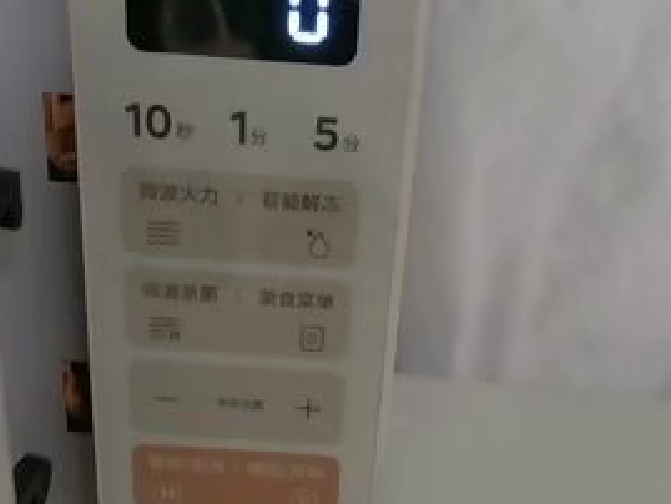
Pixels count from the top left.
control panel position in the image	(238, 250)
